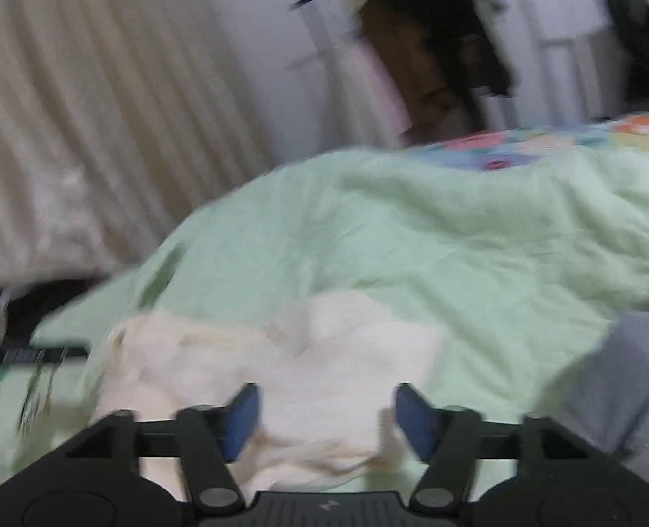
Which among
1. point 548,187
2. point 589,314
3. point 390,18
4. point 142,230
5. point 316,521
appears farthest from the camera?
point 142,230

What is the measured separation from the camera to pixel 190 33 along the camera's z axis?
126.0 centimetres

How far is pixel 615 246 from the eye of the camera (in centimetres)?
22.8

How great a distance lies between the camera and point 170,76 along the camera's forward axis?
4.064ft

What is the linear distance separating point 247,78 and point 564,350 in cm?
153.0

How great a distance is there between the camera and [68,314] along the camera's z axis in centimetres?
57.3

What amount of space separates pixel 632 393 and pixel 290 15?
1.45 metres

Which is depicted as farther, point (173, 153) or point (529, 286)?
point (173, 153)

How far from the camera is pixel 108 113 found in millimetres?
1072

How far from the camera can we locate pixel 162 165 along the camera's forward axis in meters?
1.24

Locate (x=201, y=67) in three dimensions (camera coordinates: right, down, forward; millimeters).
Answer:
(-503, -819, 1316)

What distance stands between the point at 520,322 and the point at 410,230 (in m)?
0.15

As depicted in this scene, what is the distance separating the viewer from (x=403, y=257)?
329 millimetres

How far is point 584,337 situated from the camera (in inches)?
8.24

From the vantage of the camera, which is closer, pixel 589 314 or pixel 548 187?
pixel 589 314

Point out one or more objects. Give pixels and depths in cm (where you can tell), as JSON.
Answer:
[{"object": "quilt", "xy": [498, 239], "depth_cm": 30.9}, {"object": "sweater", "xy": [325, 357]}, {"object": "grey garment", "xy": [646, 397]}]

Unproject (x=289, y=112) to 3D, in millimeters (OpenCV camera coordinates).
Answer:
(-140, -616, 1410)

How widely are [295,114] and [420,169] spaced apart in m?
1.18
